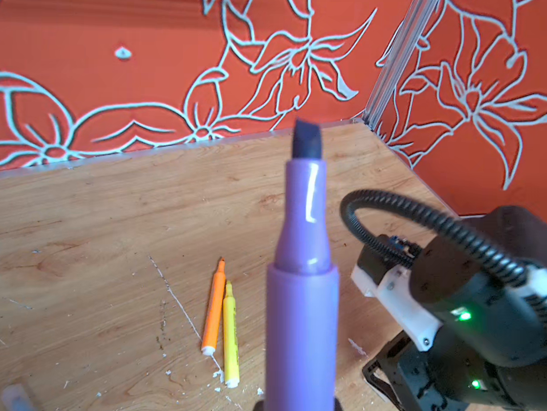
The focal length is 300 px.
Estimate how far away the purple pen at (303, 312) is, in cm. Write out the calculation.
Physical size ≈ 1.4 cm
Edge pixels: (266, 312), (337, 313)
Size in pixels = √((337 - 266)² + (313 - 312)²) = 71 px
Depth = focal length · physical size / size in pixels = 300 · 1.4 / 71 = 5.9 cm
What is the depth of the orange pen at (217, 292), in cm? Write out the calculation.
Physical size ≈ 11.9 cm
Edge pixels: (207, 355), (224, 259)
Size in pixels = √((224 - 207)² + (355 - 259)²) = 97 px
Depth = focal length · physical size / size in pixels = 300 · 11.9 / 97 = 36.8 cm
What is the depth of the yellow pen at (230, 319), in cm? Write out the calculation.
Physical size ≈ 12.1 cm
Edge pixels: (229, 281), (232, 387)
Size in pixels = √((232 - 229)² + (387 - 281)²) = 106 px
Depth = focal length · physical size / size in pixels = 300 · 12.1 / 106 = 34.2 cm
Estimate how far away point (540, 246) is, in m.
0.13
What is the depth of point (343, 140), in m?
0.68
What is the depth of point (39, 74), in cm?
38.3
